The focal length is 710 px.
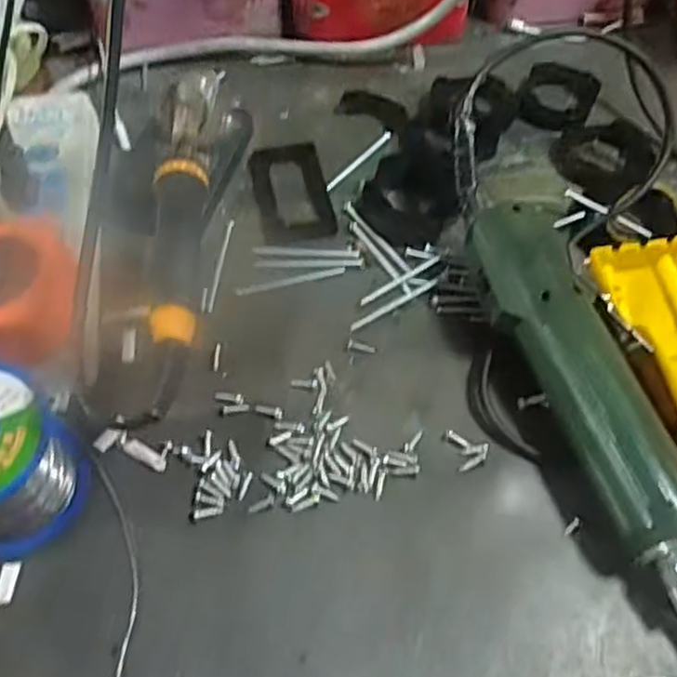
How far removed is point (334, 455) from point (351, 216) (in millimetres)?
154

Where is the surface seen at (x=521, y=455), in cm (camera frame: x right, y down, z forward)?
(8.9, 5.7, 34.4)

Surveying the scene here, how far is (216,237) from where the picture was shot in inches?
16.39

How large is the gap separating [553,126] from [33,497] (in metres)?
0.38

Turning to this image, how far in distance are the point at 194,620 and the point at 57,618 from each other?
59 mm

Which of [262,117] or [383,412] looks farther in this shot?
[262,117]

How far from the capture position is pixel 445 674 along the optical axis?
29.5 centimetres

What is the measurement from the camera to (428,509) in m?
0.33

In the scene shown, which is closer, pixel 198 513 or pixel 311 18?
pixel 198 513

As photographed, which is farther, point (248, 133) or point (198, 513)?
point (248, 133)

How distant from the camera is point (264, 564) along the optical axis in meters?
0.32

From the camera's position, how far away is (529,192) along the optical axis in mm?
440

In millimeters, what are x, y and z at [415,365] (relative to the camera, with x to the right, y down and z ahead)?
(40, 14, 373)

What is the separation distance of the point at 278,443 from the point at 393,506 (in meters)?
0.06

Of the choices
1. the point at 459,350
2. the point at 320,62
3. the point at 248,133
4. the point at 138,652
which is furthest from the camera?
the point at 320,62

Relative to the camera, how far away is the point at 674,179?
0.45m

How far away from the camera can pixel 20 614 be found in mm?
307

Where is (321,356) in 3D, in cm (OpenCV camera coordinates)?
(-0.9, 1.0, 37.4)

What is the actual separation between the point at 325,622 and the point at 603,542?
0.13 meters

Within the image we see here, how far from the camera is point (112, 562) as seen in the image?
1.034ft

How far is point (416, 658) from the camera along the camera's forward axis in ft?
0.98

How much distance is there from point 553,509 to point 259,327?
17.5 centimetres

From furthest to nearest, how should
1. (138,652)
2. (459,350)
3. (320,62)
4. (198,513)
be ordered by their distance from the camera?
(320,62) > (459,350) > (198,513) > (138,652)
